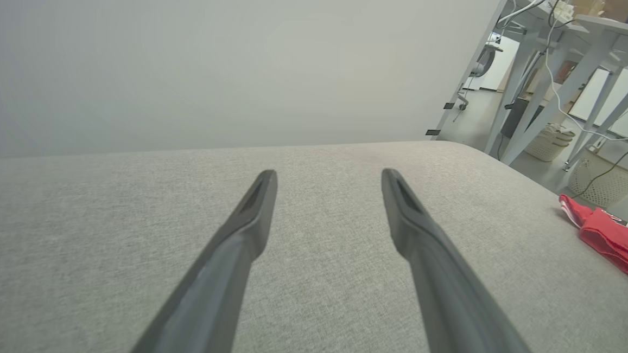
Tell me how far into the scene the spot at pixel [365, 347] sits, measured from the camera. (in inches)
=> It's roughly 6.5 inches from the lens.
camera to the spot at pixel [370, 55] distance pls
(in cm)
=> Roughly 57.9 centimeters.
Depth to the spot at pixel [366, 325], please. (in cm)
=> Roughly 17.6 centimeters.
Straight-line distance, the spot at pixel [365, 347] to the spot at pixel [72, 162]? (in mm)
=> About 297 millimeters, straight-line.
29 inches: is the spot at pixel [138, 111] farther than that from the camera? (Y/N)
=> N
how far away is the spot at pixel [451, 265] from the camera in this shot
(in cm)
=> The camera is 6.7 centimeters from the spot at pixel [451, 265].
